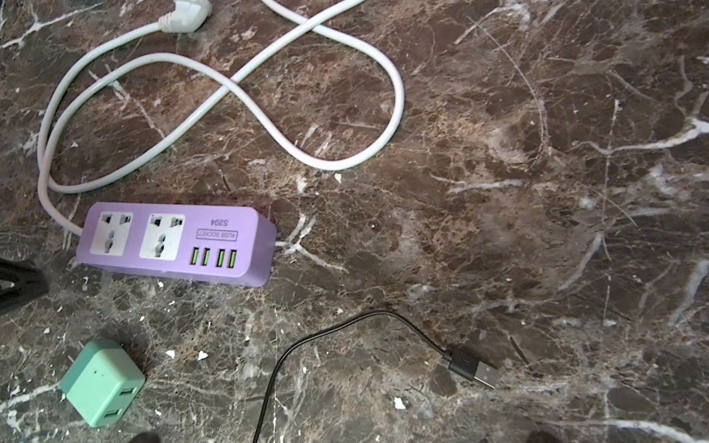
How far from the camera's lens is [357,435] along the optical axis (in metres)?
0.226

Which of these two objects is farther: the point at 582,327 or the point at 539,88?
the point at 539,88

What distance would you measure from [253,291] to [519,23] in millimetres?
282

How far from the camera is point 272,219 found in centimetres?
28.7

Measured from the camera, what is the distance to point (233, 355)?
0.259 meters

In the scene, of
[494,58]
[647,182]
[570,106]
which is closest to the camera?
[647,182]

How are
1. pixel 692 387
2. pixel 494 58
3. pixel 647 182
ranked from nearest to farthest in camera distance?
pixel 692 387 → pixel 647 182 → pixel 494 58

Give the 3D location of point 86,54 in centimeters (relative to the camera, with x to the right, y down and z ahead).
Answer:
(-29.7, -17.0, 39.4)

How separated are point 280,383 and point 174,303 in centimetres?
11.1

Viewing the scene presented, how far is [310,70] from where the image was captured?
324mm

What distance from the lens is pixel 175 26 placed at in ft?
1.198

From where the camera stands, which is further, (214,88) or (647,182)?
(214,88)

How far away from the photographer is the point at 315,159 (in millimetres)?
288

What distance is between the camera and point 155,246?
10.50 inches

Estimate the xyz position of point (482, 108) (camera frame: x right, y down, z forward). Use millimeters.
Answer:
(95, -78, 279)

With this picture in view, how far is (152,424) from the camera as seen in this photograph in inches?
10.12

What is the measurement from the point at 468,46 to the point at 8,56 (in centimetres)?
54.2

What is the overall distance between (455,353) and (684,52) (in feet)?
0.802

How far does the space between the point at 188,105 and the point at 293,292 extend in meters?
0.207

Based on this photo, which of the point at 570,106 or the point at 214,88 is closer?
the point at 570,106

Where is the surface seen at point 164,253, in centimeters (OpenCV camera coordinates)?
(-14.3, 2.3, 26.3)

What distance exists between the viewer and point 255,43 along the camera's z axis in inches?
13.77

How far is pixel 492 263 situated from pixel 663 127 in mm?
136
